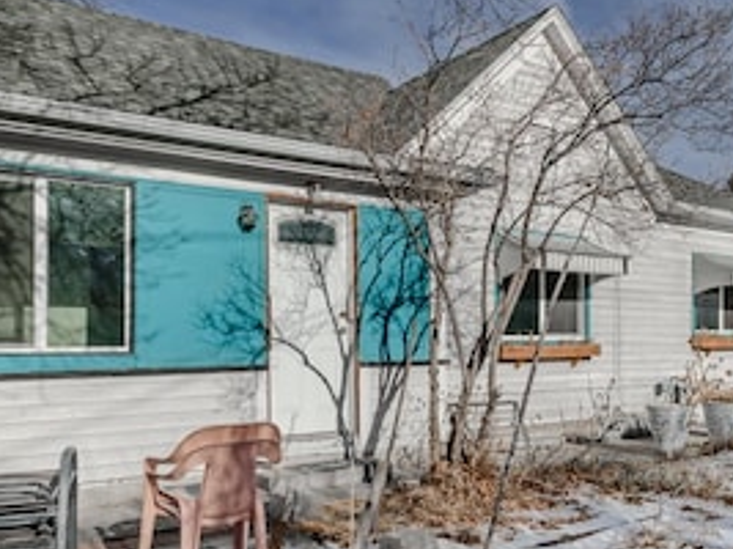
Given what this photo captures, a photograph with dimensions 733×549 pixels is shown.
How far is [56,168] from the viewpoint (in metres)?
6.85

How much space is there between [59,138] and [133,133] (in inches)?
21.0

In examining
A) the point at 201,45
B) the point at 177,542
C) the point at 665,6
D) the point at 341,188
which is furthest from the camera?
the point at 201,45

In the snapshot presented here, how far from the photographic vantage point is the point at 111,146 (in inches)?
275

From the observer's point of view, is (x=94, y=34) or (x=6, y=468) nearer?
(x=6, y=468)

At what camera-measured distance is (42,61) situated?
7575 millimetres

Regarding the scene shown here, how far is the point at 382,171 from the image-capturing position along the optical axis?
7.38 metres

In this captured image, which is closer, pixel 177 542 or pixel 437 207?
pixel 177 542

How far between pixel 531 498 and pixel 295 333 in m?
3.07

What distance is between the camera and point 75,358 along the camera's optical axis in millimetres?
6731

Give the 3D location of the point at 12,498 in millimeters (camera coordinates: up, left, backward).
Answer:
(-1227, 1789, -4357)

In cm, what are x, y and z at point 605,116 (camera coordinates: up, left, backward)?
(180, -275, -794)

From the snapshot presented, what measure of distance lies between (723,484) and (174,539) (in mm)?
4503

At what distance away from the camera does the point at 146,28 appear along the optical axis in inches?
372

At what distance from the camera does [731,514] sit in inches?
191

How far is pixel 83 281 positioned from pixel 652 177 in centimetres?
672

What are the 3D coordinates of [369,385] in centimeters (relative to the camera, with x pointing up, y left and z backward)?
(-122, -11, -789)

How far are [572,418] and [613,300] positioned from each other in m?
1.81

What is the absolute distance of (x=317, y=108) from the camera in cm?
879

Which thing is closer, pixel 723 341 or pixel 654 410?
pixel 654 410

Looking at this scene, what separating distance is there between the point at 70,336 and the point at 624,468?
5.03m

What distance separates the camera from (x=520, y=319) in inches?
353

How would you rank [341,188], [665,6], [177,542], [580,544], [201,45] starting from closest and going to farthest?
[580,544]
[177,542]
[665,6]
[341,188]
[201,45]
